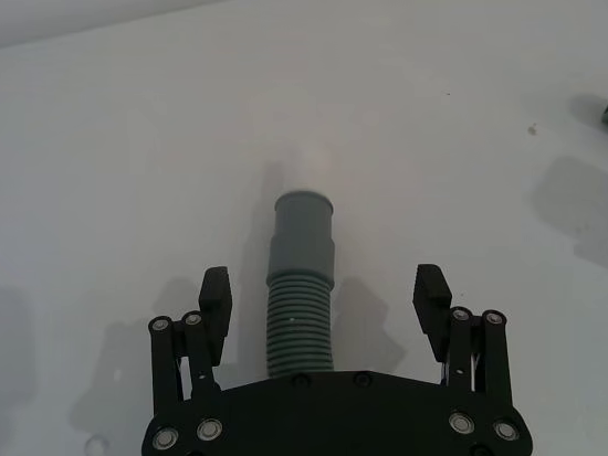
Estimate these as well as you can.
The segment joining the surface at 333,306 and the surface at 274,419 has a length of 86 millimeters.
In this image, the depth of the surface at 601,9 is roughly 360 millimeters.
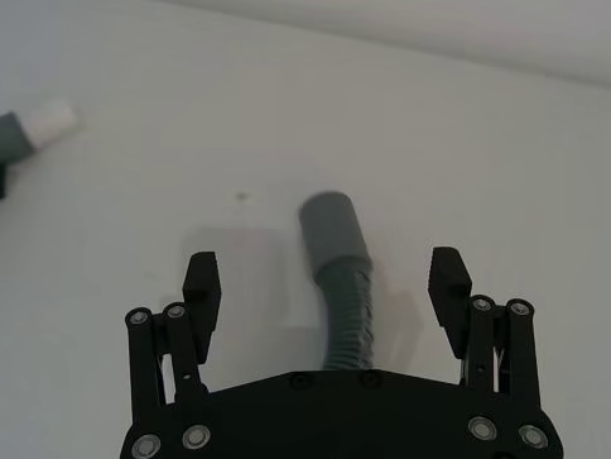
The segment joining the surface at 136,113 and the surface at 272,252 has a length of 137 millimeters.
In this image, the depth of the surface at 211,60 is roughly 351 millimeters.
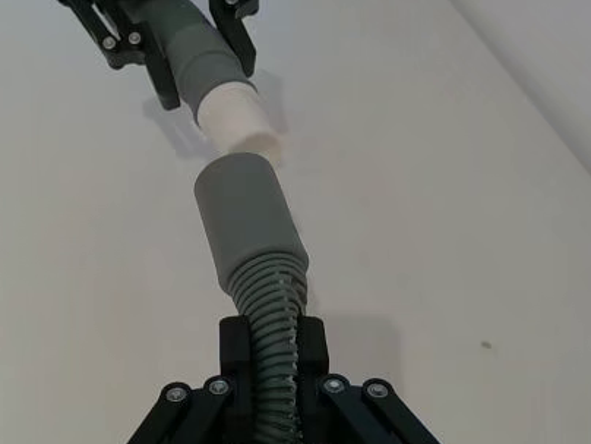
The segment joining the surface at 351,251 and the surface at 345,271 has a length of 17 millimeters.
In this image, the depth of the surface at 258,358 is roughly 163 millimeters.
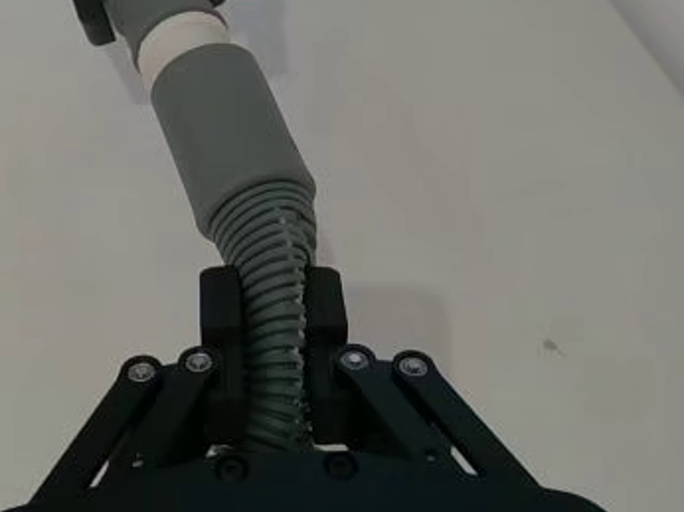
The segment joining the surface at 673,279 and the surface at 40,364 has a length of 292 millimeters.
In this image, the depth of the surface at 135,121 is roughly 361 millimeters.
